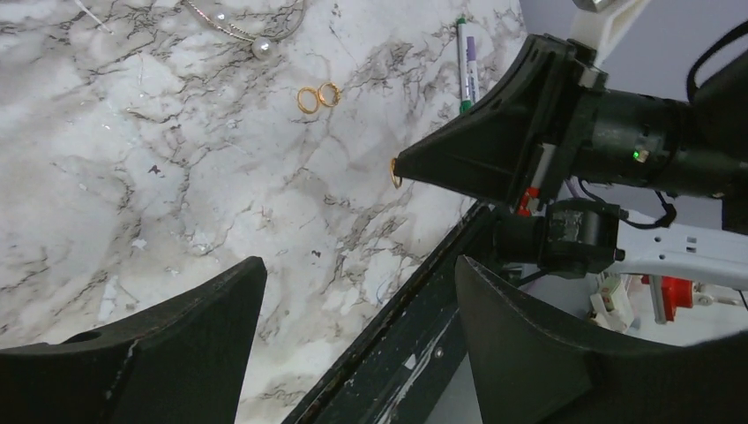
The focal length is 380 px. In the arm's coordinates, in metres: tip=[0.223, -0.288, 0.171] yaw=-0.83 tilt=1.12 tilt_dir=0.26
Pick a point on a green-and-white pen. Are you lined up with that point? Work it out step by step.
Green-and-white pen: pixel (465, 62)
Going straight down, the gripper lands at: (208, 254)
Gap right in the picture ≈ 0.297 m
Gap up in the picture ≈ 0.226 m
Picture right, in the arm's axes = (cos(yaw), sin(yaw)) = (cos(-0.83), sin(-0.83)) = (0.675, -0.738)
Picture up, in the arm's axes = (-sin(yaw), cos(yaw)) = (0.738, 0.675)
Move = gap right * picture right + gap up * picture up = 0.297 * (0.675, -0.738) + 0.226 * (0.738, 0.675) = (0.367, -0.067) m
Target = tip + move = (0.223, -0.288) + (0.367, -0.067) = (0.590, -0.355) m
Distance to move = sqrt(0.367^2 + (-0.067)^2) = 0.373 m
Lined up (within 0.02 m)? 0.373 >= 0.02, so no
